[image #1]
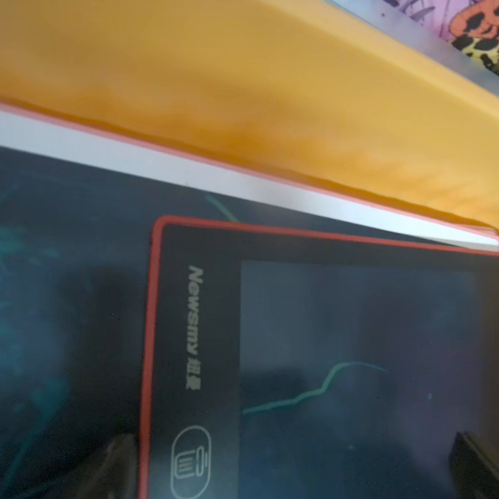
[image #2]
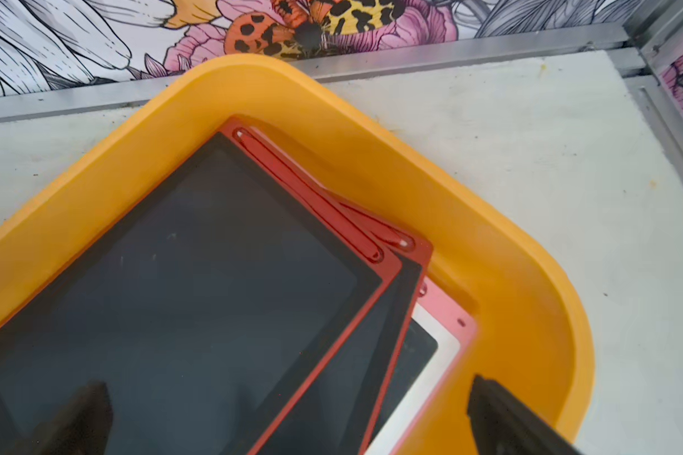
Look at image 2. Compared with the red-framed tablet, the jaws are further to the right in the image.
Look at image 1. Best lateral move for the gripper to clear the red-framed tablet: left.
